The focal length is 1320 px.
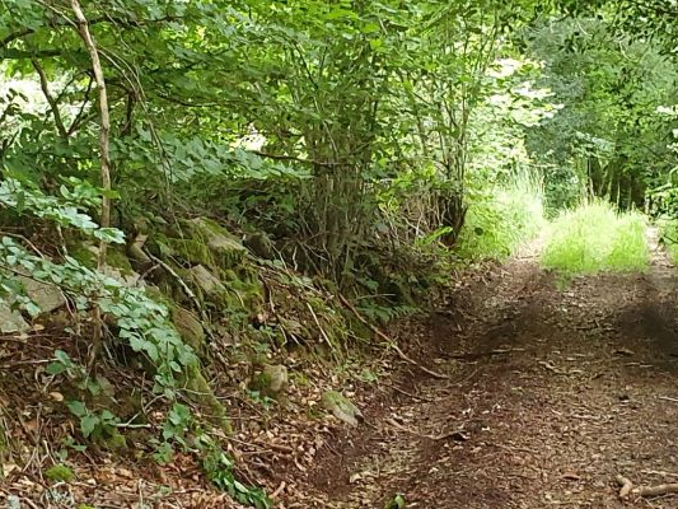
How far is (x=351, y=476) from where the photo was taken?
5.91 metres

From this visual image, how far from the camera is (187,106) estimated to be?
6.70 metres

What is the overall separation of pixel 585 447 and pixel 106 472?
7.88ft

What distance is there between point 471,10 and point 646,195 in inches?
262

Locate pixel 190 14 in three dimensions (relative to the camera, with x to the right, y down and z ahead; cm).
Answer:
(-55, -88, 484)

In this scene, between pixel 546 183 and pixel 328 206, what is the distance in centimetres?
848

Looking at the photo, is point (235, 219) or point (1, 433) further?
point (235, 219)

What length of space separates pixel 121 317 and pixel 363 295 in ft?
17.2

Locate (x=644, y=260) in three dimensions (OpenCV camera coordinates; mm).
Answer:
(2975, 56, 12939)

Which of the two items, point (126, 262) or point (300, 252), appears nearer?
point (126, 262)

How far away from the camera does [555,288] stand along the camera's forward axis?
1160 centimetres

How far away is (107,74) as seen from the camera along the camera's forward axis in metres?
6.35

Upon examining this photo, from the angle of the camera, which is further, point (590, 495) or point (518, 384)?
point (518, 384)

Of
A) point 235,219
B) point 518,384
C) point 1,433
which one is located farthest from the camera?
point 235,219

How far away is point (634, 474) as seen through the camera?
18.9 feet

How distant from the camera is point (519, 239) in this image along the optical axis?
14577 millimetres

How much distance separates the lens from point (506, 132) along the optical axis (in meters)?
13.4

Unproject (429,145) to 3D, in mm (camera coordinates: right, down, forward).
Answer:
(772, -933, 11344)

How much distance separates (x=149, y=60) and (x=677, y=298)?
6.36 m

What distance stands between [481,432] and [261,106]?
2.01 metres

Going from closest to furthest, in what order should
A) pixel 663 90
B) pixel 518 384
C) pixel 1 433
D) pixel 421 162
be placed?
1. pixel 1 433
2. pixel 518 384
3. pixel 421 162
4. pixel 663 90

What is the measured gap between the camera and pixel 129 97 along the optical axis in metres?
5.57

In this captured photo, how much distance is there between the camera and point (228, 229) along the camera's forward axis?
29.0 feet
